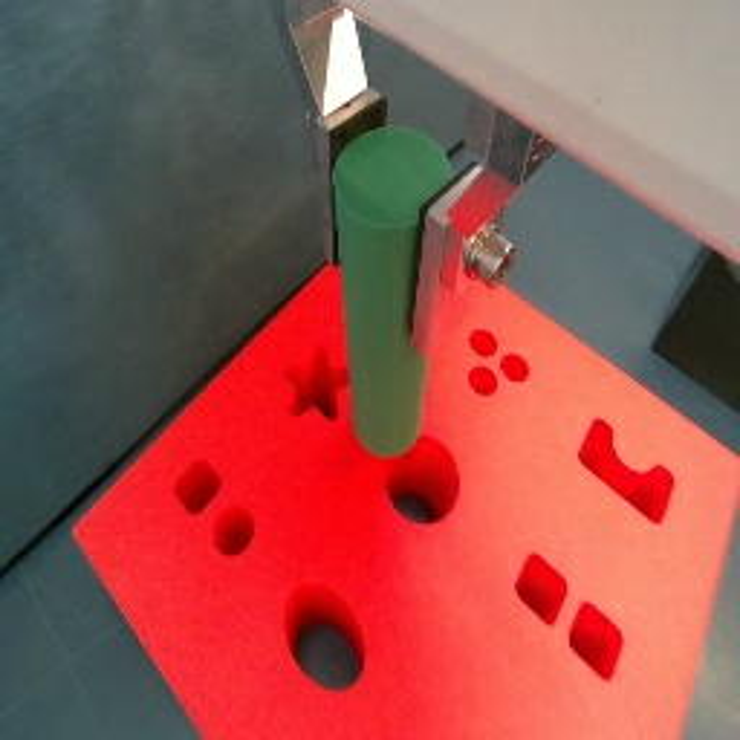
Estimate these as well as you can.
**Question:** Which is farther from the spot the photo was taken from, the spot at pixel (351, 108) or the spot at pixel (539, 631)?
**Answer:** The spot at pixel (539, 631)

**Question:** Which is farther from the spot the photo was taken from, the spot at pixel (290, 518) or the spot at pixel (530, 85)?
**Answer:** The spot at pixel (290, 518)

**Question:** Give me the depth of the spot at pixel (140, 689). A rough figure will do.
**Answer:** 8 inches

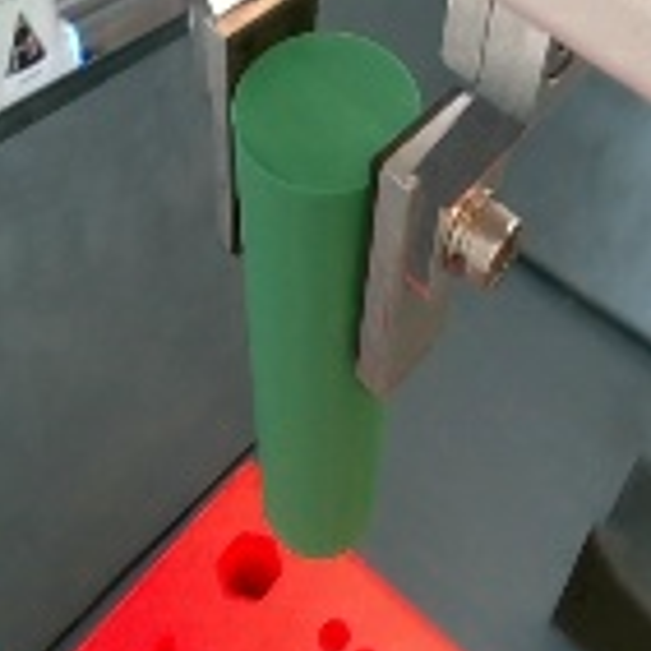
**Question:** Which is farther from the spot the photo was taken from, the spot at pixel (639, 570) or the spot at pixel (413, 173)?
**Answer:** The spot at pixel (639, 570)

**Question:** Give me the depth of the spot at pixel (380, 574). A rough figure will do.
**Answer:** 18 inches

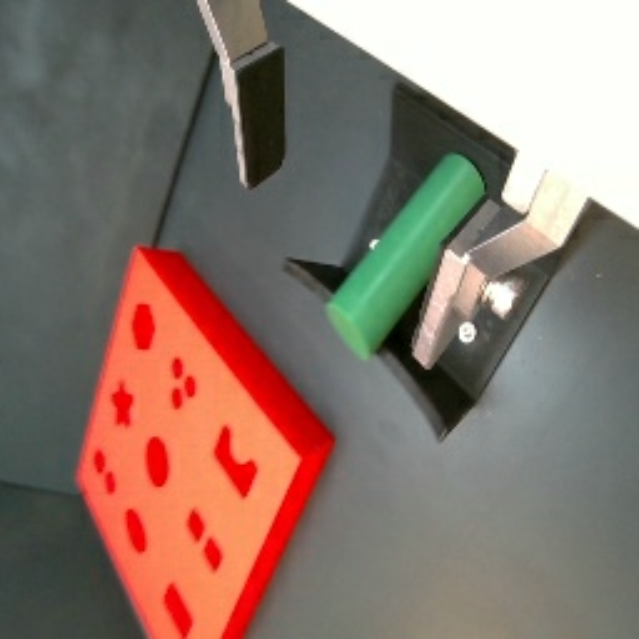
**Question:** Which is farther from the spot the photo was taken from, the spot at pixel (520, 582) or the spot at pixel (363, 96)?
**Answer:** The spot at pixel (363, 96)

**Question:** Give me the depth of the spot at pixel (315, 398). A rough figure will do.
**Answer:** 13 inches

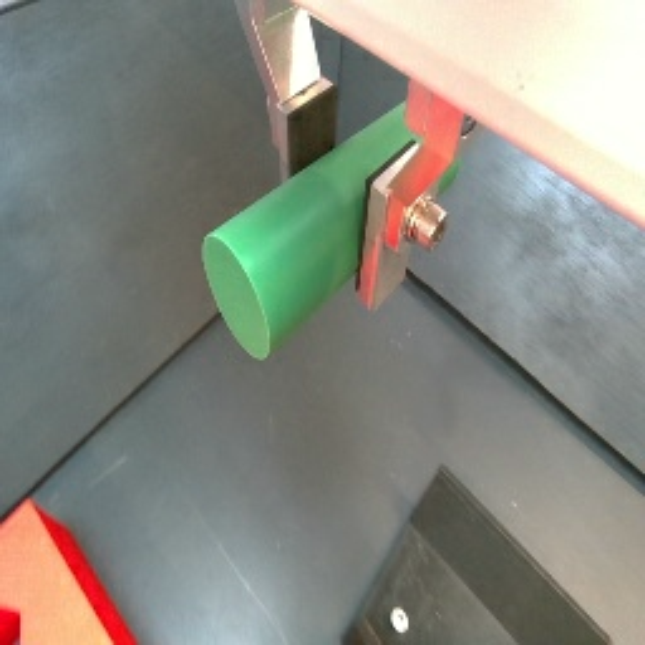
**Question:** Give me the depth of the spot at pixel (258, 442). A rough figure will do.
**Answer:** 12 inches

